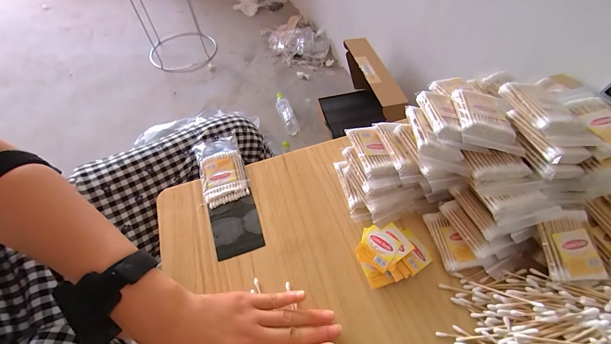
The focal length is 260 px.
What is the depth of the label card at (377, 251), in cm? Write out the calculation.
Edges: (361, 237), (396, 254)
Physical size ≈ 4.6 cm
Size in the image = √((396 − 361)² + (254 − 237)²) = 39 px
Depth = focal length × physical size ÷ size in the image = 260 × 4.6 ÷ 39 = 30.7 cm
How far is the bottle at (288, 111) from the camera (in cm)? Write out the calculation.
Edges: (277, 93), (296, 134)
Physical size ≈ 20.1 cm
Size in the image = √((296 − 277)² + (134 − 93)²) = 45 px
Depth = focal length × physical size ÷ size in the image = 260 × 20.1 ÷ 45 = 116.1 cm
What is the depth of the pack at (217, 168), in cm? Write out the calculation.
Edges: (212, 139), (229, 202)
Physical size ≈ 9.6 cm
Size in the image = √((229 − 212)² + (202 − 139)²) = 65 px
Depth = focal length × physical size ÷ size in the image = 260 × 9.6 ÷ 65 = 38.4 cm
